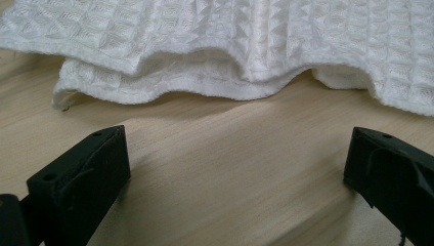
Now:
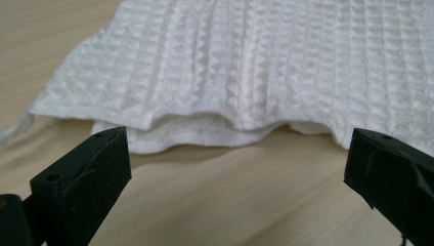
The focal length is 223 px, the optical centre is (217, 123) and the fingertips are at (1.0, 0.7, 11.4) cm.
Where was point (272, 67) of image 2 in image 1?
[293, 4]
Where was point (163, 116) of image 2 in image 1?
[153, 54]
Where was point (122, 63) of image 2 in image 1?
out of view
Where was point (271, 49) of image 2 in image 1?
out of view
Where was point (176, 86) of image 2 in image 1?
[172, 27]
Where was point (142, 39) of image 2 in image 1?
out of view
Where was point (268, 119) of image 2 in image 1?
[288, 64]
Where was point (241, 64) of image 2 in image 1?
[253, 3]
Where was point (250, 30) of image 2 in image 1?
out of view
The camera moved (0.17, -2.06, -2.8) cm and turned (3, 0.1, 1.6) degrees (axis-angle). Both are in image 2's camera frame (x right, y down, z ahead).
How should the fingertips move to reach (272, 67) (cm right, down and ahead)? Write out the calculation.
Match in image 1: (293, 4)
Lens distortion: small
Corrected for the turn = (293, 4) rotated by (-3, -0.1, -1.6) degrees = (287, 17)
Shift in y = 17 − 67 = -50 px
Pixels from centre = 17 − 123 = -106 px
Depth = (focal length × move down − pixels from centre × move ahead) ÷ shift = (223 × (-2.06) − (-106) × (-2.8)) ÷ (-50) = (-459.38 − 296.8) ÷ (-50) = -756.18 ÷ (-50) = 15.1 cm
Right of the camera = (x − centre x) × depth ÷ focal length = (272 − 217) × 15.1 ÷ 223 = 3.7 cm
Down from the camera = (y − centre y) × depth ÷ focal length = (67 − 123) × 15.1 ÷ 223 = -3.8 cm
Offset = (right, down, depth) − fingertips = (3.7, -3.8, 15.1) − (1.0, 0.7, 11.4) = (2.7, -4.5, 3.7) cm
Is that point where the fingertips would close? no
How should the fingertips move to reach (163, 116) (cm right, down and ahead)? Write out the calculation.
Match in image 1: (153, 54)
Lens distortion: small
Corrected for the turn = (153, 54) rotated by (-3, -0.1, -1.6) degrees = (152, 68)
Shift in y = 68 − 116 = -48 px
Pixels from centre = 68 − 123 = -55 px
Depth = (focal length × move down − pixels from centre × move ahead) ÷ shift = (223 × (-2.06) − (-55) × (-2.8)) ÷ (-48) = (-459.38 − 154) ÷ (-48) = -613.38 ÷ (-48) = 12.8 cm
Right of the camera = (x − centre x) × depth ÷ focal length = (163 − 217) × 12.8 ÷ 223 = -3.1 cm
Down from the camera = (y − centre y) × depth ÷ focal length = (116 − 123) × 12.8 ÷ 223 = -0.4 cm
Offset = (right, down, depth) − fingertips = (-3.1, -0.4, 12.8) − (1.0, 0.7, 11.4) = (-4.1, -1.1, 1.4) cm
Is that point where the fingertips would close? no
